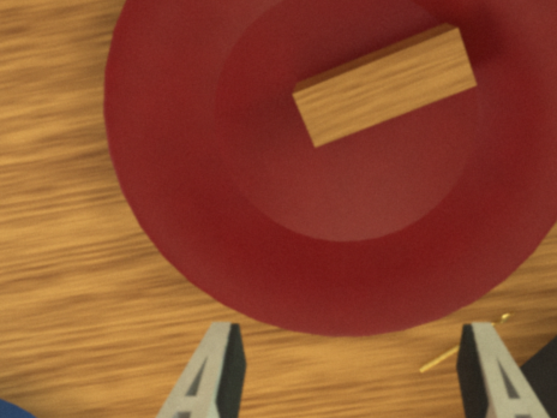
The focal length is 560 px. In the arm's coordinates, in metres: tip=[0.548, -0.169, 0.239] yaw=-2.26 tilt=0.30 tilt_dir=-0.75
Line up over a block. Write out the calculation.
Block: pixel (384, 84)
Spot straight below the gripper: (342, 139)
Gap right in the picture ≈ 0.018 m
Gap up in the picture ≈ 0.032 m
Picture right, in the arm's axes = (cos(yaw), sin(yaw)) = (cos(-2.26), sin(-2.26)) = (-0.636, -0.772)
Picture up, in the arm's axes = (-sin(yaw), cos(yaw)) = (0.772, -0.636)
Move = gap right · picture right + gap up · picture up = 0.018 · (-0.636, -0.772) + 0.032 · (0.772, -0.636) = (0.013, -0.034) m
Target = tip + move = (0.548, -0.169) + (0.013, -0.034) = (0.561, -0.203) m
Length of the move = √(0.013² + (-0.034)²) = 0.036 m
Already lined up (within 0.02 m)? 0.036 ≥ 0.02, so no
